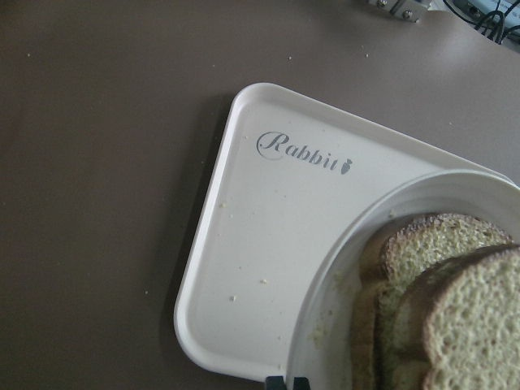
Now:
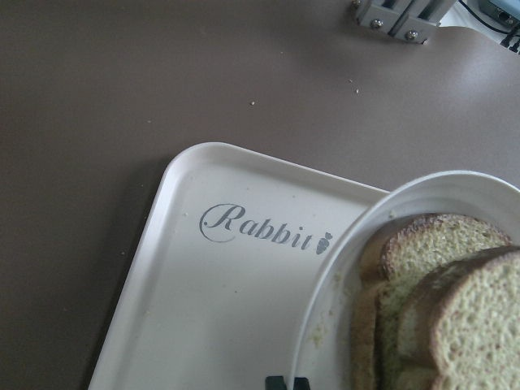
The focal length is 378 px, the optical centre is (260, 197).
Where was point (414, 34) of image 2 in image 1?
[409, 13]
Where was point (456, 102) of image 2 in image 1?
[440, 70]
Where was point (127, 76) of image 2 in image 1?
[193, 28]
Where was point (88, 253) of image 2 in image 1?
[176, 160]
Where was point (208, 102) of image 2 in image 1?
[256, 54]
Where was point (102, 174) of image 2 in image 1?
[181, 102]
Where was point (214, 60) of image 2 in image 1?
[259, 21]
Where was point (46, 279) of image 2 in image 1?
[147, 176]
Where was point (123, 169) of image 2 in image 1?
[197, 100]
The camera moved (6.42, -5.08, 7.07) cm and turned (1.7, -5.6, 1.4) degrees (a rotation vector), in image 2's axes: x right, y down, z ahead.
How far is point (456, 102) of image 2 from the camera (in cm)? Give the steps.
Same point in image 1: (440, 70)
Lens distortion: small
Corrected for the turn = (440, 70) rotated by (-1.7, 5.6, -1.4) degrees = (482, 71)
Shift in y = 71 - 102 = -31 px
Pixels from centre = 71 - 197 = -126 px
Depth = (focal length × move down - pixels from centre × move ahead) / shift = (378 × (-5.08) - (-126) × 7.07) / (-31) = (-1920.24 - (-890.82)) / (-31) = -1029.42 / (-31) = 33.2 cm
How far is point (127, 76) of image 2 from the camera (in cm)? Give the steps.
Same point in image 1: (193, 28)
Lens distortion: small
Corrected for the turn = (193, 28) rotated by (-1.7, 5.6, -1.4) degrees = (227, 45)
Shift in x = 227 - 127 = 100 px
Pixels from centre = 227 - 260 = -33 px
Depth = (focal length × move right - pixels from centre × move ahead) / shift = (378 × 6.42 - (-33) × 7.07) / 100 = (2426.76 - (-233.31)) / 100 = 2660.07 / 100 = 26.6 cm
